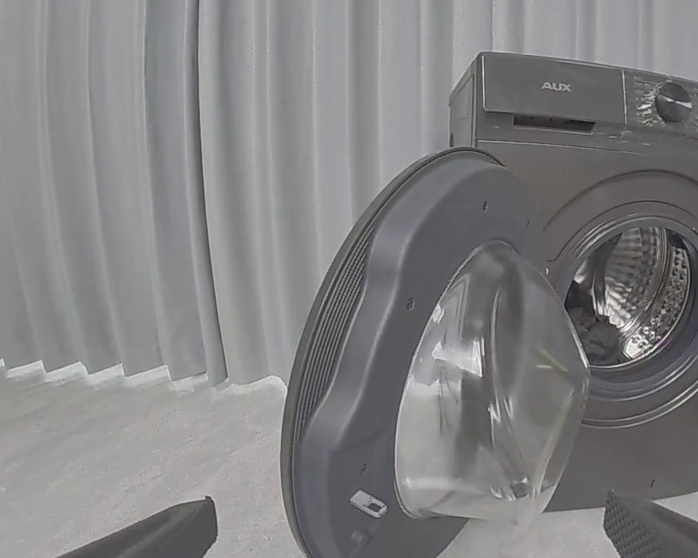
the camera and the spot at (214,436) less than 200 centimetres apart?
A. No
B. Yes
B. Yes
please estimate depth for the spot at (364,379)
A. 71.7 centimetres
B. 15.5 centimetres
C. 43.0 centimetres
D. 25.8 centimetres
D. 25.8 centimetres
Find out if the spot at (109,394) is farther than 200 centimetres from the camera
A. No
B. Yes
A. No
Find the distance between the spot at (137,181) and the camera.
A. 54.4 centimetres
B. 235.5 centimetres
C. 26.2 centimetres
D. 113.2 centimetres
D. 113.2 centimetres
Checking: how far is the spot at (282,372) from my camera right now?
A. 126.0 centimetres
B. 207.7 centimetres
A. 126.0 centimetres
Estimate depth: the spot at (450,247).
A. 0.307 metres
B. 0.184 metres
A. 0.307 metres
